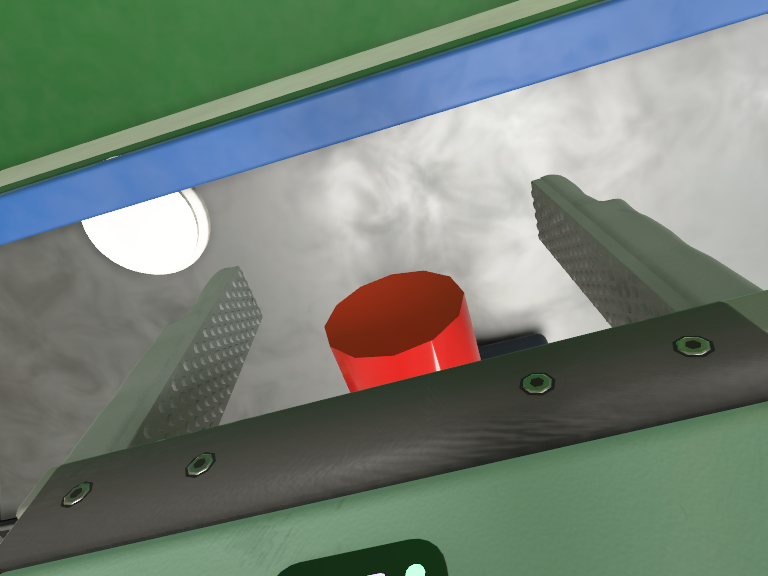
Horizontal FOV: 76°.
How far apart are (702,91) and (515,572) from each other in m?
0.400

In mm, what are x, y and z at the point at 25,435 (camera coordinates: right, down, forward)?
(-380, 156, 521)

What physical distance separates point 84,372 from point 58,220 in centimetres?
17.3

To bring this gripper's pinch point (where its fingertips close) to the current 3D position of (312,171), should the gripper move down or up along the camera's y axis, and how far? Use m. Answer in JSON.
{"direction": "up", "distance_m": 0.075}

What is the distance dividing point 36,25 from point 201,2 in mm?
371

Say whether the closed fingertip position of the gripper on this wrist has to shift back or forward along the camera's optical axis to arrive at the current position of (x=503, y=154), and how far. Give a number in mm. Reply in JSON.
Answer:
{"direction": "forward", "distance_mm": 181}

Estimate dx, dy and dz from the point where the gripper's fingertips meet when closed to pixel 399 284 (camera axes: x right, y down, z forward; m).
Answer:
(0.004, 0.012, 0.004)

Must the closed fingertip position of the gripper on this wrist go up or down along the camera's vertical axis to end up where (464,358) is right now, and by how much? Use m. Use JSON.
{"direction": "down", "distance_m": 0.037}

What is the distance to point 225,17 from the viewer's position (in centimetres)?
106.4

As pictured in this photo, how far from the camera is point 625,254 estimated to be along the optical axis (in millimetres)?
112

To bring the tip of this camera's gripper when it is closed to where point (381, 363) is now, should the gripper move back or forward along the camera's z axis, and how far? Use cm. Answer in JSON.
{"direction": "back", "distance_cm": 2.8}

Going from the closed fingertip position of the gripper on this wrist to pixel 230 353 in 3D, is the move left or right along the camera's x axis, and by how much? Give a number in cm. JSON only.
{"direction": "left", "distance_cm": 5.2}

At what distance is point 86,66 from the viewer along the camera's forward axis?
1.114 m

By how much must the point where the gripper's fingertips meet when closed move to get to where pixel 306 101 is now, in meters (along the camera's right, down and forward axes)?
(-0.054, -0.112, 0.144)

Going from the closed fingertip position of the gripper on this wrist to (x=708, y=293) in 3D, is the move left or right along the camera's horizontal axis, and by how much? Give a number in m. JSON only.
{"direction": "right", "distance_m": 0.058}

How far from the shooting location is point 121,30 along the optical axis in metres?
1.077

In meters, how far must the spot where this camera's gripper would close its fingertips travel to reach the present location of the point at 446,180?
0.208

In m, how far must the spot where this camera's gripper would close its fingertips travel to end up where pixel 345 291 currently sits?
0.246

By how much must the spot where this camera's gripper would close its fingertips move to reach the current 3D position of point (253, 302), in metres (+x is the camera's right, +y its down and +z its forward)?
(-0.052, 0.019, 0.004)

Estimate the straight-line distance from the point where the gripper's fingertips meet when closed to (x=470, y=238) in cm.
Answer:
22.9
